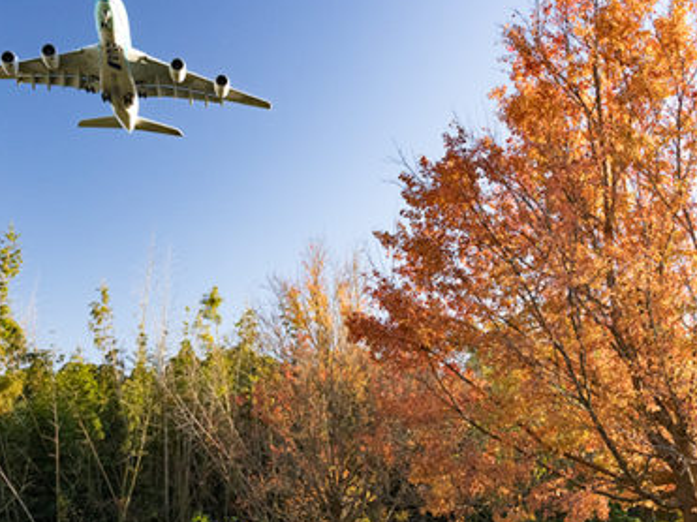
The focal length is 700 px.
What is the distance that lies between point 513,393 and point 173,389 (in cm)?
1553

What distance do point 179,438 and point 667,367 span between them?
17.2m

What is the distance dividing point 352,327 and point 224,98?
411 inches

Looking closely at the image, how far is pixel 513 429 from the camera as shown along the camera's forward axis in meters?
7.95

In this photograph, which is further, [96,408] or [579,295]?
[96,408]

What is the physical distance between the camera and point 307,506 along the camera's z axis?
1557 cm

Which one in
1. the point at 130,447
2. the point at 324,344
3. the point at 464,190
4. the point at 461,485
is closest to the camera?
the point at 464,190

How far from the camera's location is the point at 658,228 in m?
6.83

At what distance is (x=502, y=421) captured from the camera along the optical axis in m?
7.42

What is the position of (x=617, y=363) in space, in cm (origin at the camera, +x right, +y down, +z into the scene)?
(255, 97, 661)

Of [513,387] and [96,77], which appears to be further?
[96,77]

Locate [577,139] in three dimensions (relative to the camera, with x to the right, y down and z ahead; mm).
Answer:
(2521, -1334, 7602)

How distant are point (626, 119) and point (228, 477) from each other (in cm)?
1428

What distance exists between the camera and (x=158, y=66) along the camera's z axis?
1649 centimetres

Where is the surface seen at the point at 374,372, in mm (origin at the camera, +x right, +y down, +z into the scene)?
(591, 2498, 15613)

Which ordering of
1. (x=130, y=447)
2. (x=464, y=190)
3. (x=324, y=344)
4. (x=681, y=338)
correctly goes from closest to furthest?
1. (x=681, y=338)
2. (x=464, y=190)
3. (x=324, y=344)
4. (x=130, y=447)

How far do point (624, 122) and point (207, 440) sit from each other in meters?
15.6

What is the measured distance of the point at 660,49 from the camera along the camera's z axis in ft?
23.4

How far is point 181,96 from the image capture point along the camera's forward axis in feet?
57.9

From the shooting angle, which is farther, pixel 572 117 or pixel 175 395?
pixel 175 395

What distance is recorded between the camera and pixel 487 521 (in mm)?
20744

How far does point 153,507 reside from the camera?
2050 cm

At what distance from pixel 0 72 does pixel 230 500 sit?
43.4ft
